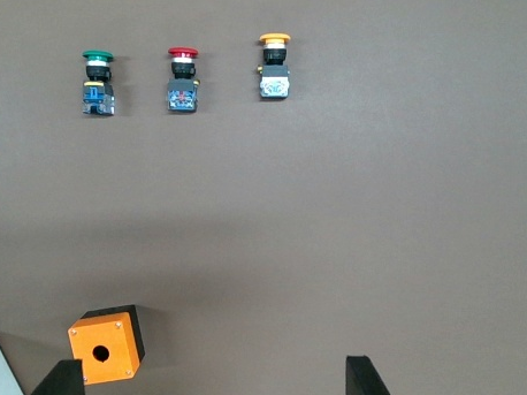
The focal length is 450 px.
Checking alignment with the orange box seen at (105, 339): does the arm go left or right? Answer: Looks like left.
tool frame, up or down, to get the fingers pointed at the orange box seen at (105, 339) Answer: Go down.
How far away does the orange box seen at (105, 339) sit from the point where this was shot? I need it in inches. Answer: Looks like 22.3 in.
